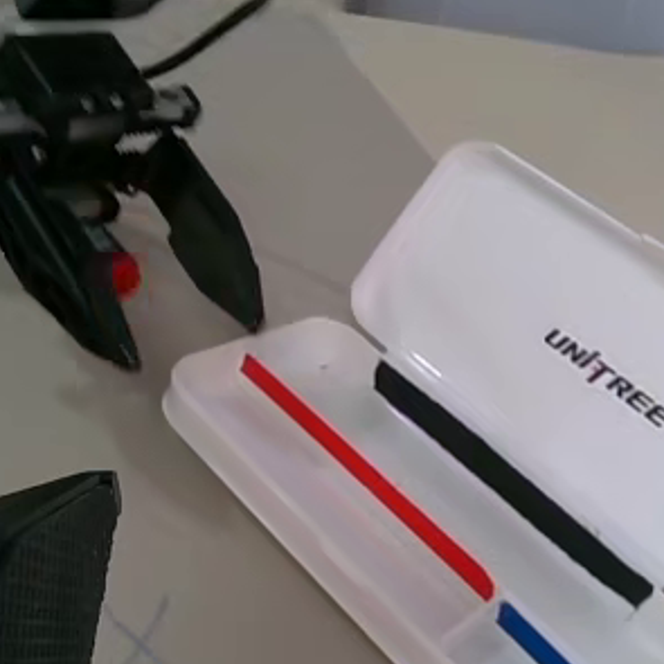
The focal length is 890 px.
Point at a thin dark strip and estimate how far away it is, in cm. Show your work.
Location: (426, 415)
Edge pixels: (377, 372), (644, 599)
Apparent size = sqrt((644 - 377)**2 + (599 - 372)**2) = 350 px
Actual size ~ 12.1 cm
Distance = focal length * actual size / apparent size = 890 * 12.1 / 350 = 30.8 cm
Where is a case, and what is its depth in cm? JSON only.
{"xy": [577, 347], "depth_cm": 28.6}
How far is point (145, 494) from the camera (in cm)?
29.3
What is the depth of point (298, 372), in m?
0.350
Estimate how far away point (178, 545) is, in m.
0.280
